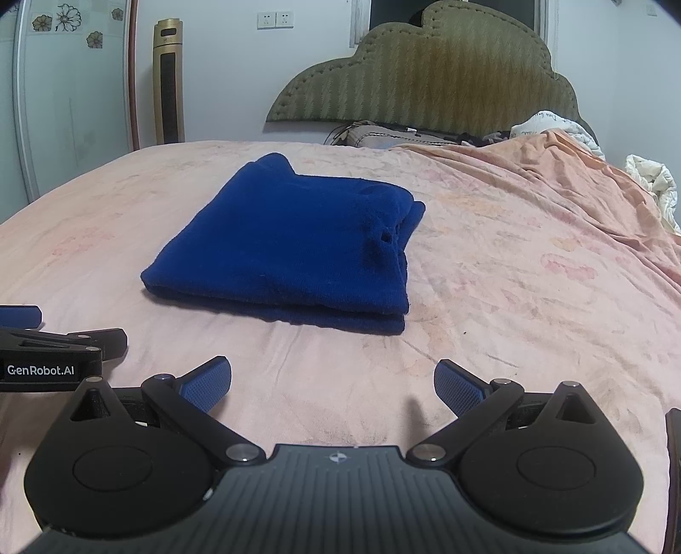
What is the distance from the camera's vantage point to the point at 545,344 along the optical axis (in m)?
0.198

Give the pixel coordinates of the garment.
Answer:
[290, 247]

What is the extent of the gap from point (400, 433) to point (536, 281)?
0.733 ft

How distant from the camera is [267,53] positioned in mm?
1183

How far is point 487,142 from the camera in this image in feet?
3.509

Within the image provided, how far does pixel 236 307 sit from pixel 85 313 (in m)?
0.138

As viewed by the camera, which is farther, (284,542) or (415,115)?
(415,115)

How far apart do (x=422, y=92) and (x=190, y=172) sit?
4.207 feet

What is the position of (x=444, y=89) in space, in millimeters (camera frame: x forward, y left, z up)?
(1295, -539, 971)

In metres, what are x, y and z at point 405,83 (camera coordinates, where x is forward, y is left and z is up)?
(1.279, -0.331, 0.968)

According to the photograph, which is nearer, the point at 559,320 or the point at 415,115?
the point at 559,320

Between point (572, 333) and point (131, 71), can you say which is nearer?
point (572, 333)

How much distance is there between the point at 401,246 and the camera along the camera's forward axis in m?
0.295

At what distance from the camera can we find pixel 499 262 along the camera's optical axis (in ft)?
0.987

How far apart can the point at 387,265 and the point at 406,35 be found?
1.493 metres

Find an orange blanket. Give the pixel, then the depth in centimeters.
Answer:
[532, 179], 54.0 centimeters

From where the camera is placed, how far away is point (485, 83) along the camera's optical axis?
4.167 feet

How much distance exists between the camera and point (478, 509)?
0.131 ft

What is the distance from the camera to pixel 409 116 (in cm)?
138.2
